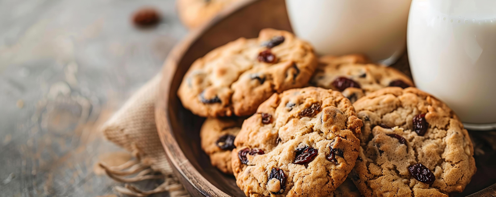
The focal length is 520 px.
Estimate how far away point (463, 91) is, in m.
0.272
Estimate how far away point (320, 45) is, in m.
0.334
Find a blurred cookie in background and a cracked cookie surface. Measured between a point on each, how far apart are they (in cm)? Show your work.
Blurred cookie in background: at (356, 75), depth ≈ 30.1 cm
Cracked cookie surface: at (246, 74), depth ≈ 29.7 cm
Gap in the image plane ≈ 6.4 cm
Depth gap = 30.1 - 29.7 = 0.4 cm
Total distance = sqrt(gap in the image plane^2 + depth gap^2) = sqrt(6.4^2 + 0.4^2) = 6.4 cm
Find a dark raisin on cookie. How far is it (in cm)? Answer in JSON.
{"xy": [344, 83], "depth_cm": 29.1}
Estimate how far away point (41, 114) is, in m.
0.403
